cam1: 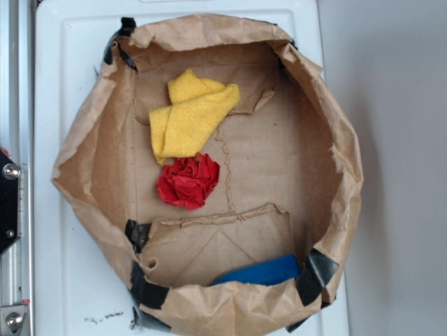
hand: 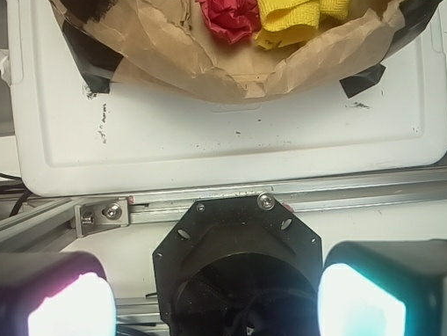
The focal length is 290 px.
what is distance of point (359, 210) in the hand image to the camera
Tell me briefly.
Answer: It's about 26.5 cm away.
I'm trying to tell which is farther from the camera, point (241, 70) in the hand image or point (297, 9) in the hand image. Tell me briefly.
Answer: Point (241, 70) in the hand image lies farther out.
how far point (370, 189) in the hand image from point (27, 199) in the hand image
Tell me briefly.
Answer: Around 32.9 cm, point to point.
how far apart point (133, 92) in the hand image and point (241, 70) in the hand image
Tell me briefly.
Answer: Close to 9.7 cm.
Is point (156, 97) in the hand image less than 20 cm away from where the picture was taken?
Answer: No
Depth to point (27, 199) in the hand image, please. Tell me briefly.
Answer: Around 27.2 cm.
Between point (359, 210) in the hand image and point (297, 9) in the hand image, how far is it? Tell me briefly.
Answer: They're about 17.7 cm apart.
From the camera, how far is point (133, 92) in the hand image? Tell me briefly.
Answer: Looks like 25.1 cm.
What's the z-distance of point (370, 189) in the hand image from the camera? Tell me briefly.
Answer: About 26.4 cm.
